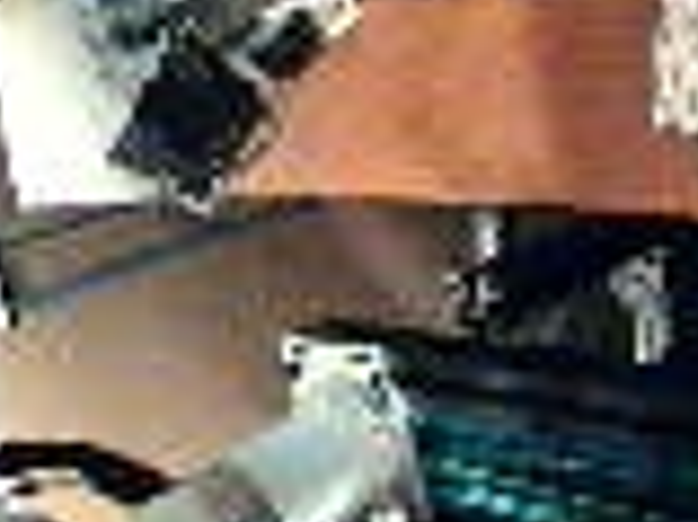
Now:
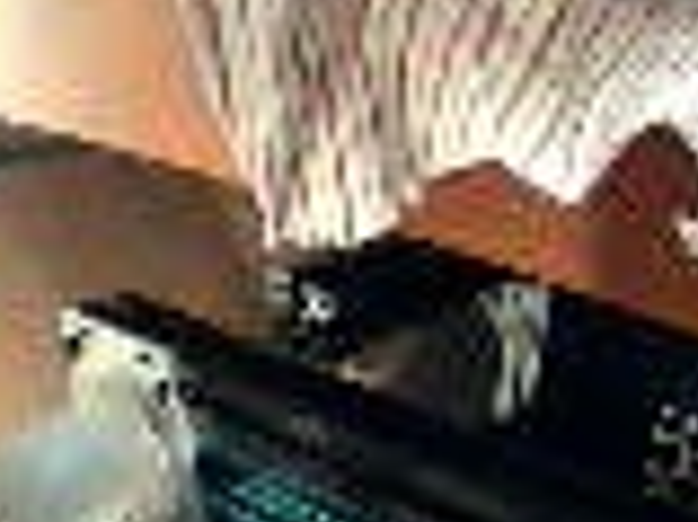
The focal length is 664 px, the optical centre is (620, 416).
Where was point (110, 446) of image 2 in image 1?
[338, 432]
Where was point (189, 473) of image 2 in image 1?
[406, 440]
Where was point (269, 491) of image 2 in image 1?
[473, 441]
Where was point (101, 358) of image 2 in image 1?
[317, 369]
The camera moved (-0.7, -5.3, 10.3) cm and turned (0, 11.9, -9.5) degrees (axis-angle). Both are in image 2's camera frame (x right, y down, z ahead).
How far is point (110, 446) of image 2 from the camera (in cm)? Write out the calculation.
Same point in image 1: (338, 432)
Lens distortion: too large to triangulate
Depth ≈ 33.9 cm
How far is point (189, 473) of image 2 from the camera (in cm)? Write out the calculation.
Same point in image 1: (406, 440)
Lens distortion: too large to triangulate
Depth ≈ 36.6 cm
